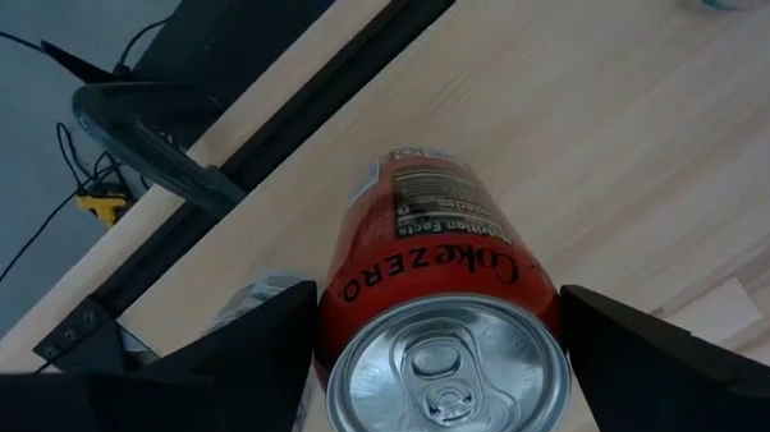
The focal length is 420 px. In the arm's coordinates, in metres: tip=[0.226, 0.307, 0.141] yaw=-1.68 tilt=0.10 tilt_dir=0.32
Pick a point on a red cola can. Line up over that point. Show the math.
Red cola can: pixel (440, 267)
Where the gripper would land: (450, 306)
Error right in the picture ≈ -0.003 m
Error up in the picture ≈ 0.016 m
Picture right, in the arm's axes = (cos(yaw), sin(yaw)) = (cos(-1.68), sin(-1.68)) = (-0.109, -0.994)
Picture up, in the arm's axes = (-sin(yaw), cos(yaw)) = (0.994, -0.109)
Move = error right × picture right + error up × picture up = -0.003 × (-0.109, -0.994) + 0.016 × (0.994, -0.109) = (0.016, 0.001) m
New position = tip + move = (0.226, 0.307) + (0.016, 0.001) = (0.242, 0.308) m
Length of the move = √(0.016² + 0.001²) = 0.016 m
Lined up before moving (within 0.02 m)? 0.016 < 0.02, so yes
